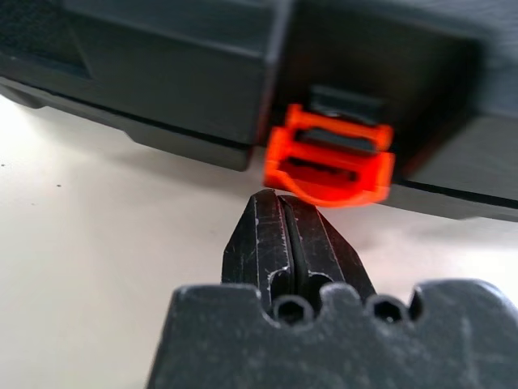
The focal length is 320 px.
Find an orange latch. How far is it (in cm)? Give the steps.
Location: (328, 176)
Edge pixels: (268, 146), (391, 174)
Size in the image = √((391 − 268)² + (174 − 146)²) = 126 px
Physical size ≈ 2.8 cm
Depth = focal length × physical size ÷ size in the image = 320 × 2.8 ÷ 126 = 7.1 cm
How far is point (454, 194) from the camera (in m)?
0.076
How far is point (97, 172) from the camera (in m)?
0.108
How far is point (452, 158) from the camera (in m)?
0.066
